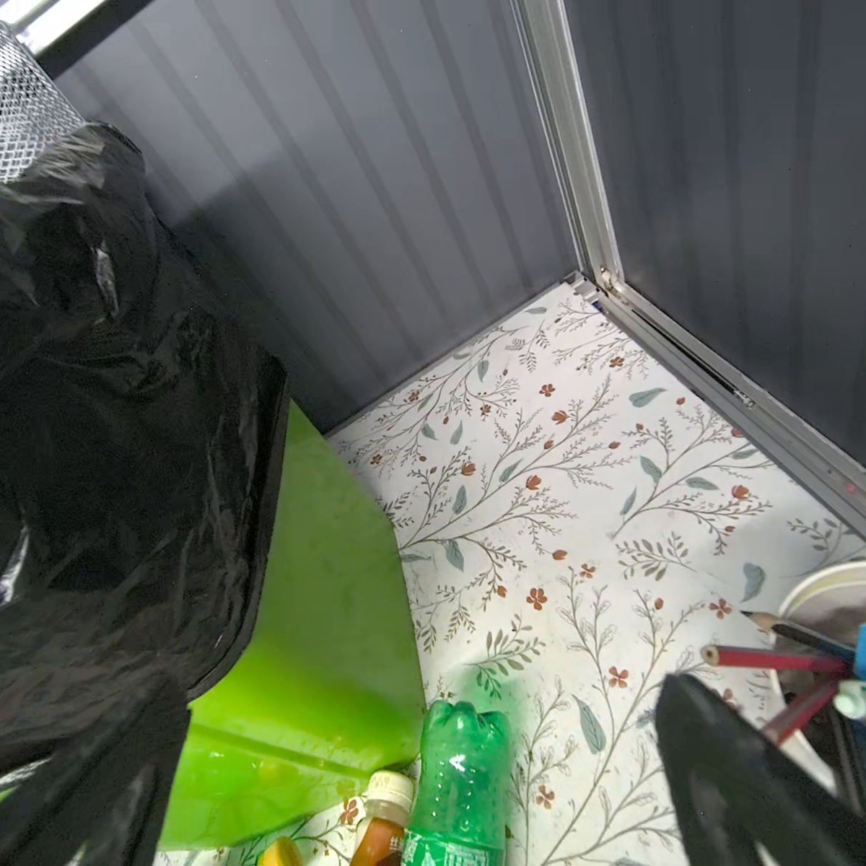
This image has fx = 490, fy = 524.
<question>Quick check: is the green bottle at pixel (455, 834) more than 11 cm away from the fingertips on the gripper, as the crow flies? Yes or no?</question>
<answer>Yes.</answer>
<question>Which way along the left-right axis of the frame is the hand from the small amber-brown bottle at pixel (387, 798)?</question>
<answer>Right.</answer>
